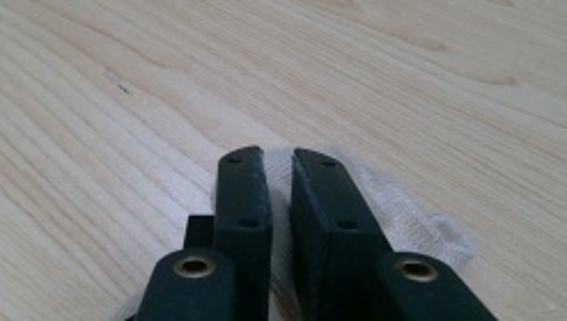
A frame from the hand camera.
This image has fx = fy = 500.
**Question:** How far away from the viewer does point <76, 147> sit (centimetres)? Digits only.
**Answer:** 17.6

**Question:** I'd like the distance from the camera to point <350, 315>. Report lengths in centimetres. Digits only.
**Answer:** 7.8

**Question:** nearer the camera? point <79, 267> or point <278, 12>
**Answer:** point <79, 267>

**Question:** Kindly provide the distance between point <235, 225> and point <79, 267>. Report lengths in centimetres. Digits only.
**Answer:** 9.5

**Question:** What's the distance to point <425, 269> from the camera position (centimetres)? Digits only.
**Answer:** 7.3

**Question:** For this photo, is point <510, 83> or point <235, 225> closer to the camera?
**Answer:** point <235, 225>

